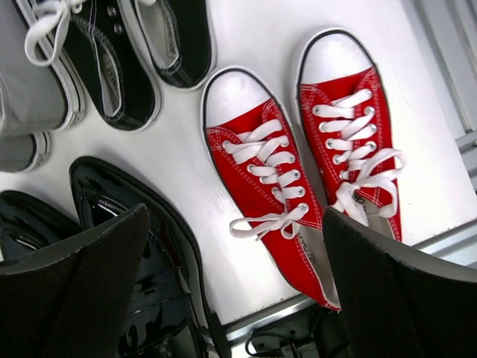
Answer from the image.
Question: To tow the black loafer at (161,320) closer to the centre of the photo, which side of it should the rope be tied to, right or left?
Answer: right

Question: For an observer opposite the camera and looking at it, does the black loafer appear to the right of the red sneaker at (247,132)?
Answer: yes

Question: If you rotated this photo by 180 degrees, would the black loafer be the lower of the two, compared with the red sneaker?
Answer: no

